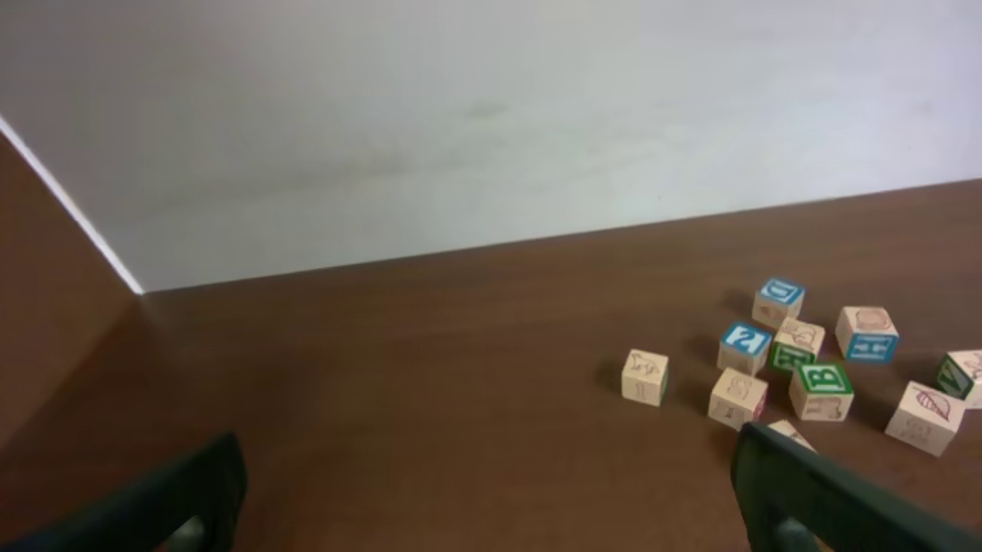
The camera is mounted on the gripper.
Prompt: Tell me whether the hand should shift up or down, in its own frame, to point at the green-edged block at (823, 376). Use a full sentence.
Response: In the tool frame, the vertical direction toward the green-edged block at (823, 376) is down.

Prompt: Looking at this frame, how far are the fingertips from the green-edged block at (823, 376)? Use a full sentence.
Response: From the end effector fingertips to the green-edged block at (823, 376) it is 0.363 m.

